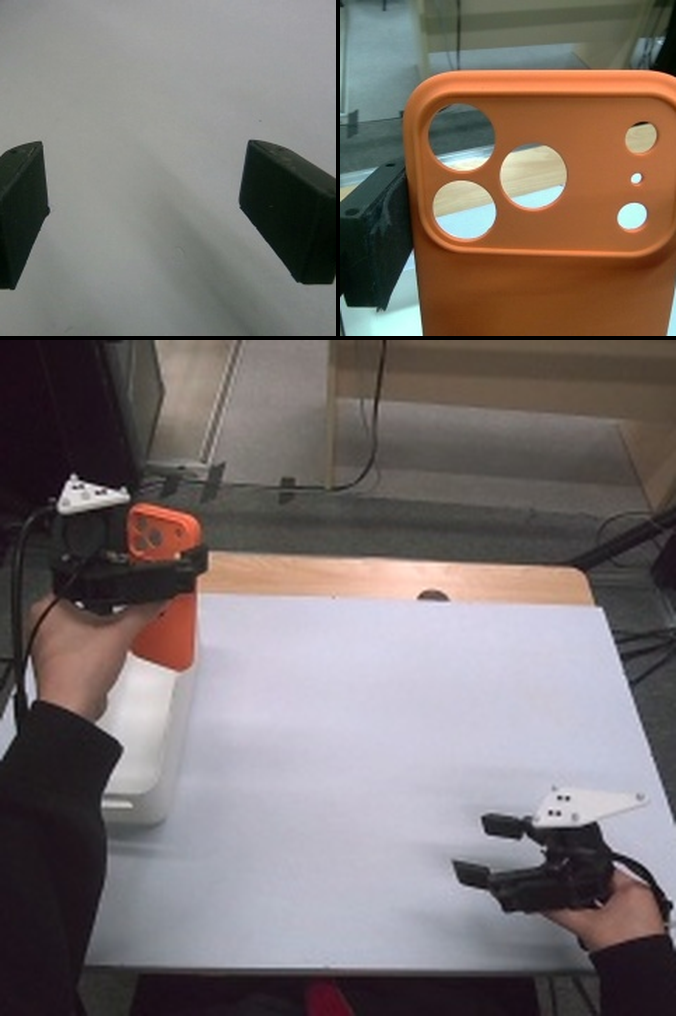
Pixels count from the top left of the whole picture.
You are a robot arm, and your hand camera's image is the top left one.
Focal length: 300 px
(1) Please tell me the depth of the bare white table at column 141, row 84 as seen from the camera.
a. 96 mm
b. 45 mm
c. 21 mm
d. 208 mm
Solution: d
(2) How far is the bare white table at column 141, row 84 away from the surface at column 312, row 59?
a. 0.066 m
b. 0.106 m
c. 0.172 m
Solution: b
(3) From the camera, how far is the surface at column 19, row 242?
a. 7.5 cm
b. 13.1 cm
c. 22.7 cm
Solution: a
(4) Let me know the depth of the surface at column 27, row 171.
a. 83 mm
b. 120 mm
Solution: a
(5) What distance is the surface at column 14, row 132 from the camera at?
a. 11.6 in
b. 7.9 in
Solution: b
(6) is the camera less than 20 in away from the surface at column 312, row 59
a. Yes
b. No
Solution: a
